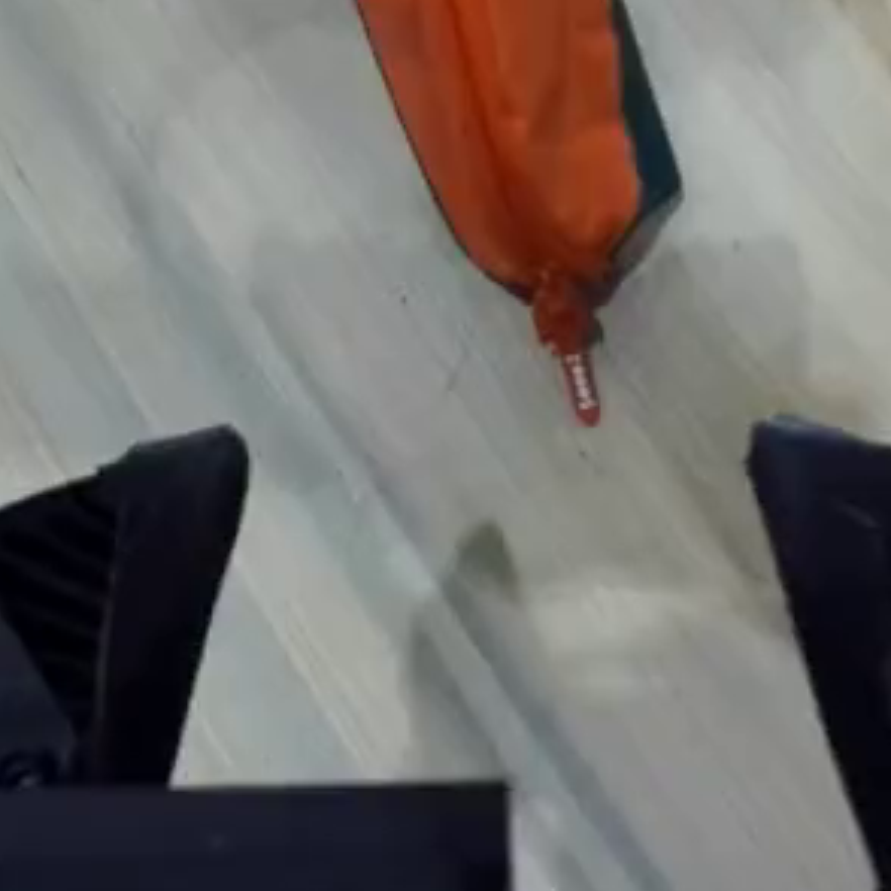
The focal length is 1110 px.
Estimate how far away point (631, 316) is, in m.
0.380
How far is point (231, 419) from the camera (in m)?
0.397
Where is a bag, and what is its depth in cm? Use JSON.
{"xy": [495, 28], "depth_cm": 30.4}
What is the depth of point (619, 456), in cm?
37.7
